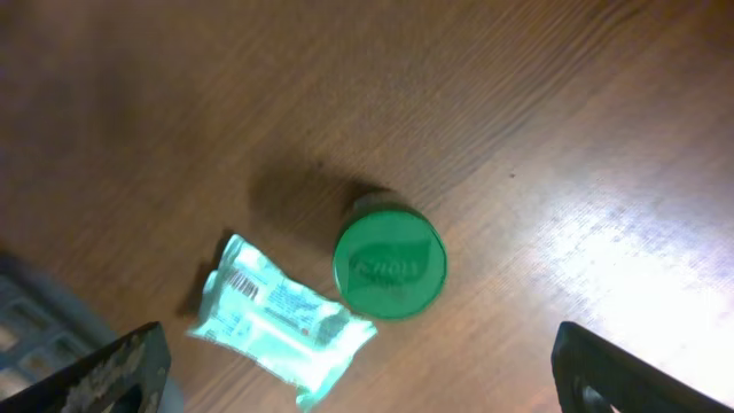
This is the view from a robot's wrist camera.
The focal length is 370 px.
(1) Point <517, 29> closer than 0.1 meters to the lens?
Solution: No
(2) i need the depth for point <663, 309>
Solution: Estimated at 0.305 meters.
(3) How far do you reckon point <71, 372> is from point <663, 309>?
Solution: Around 0.388 meters, point to point.
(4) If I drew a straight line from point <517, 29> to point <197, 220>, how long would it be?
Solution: 0.277 meters or so.
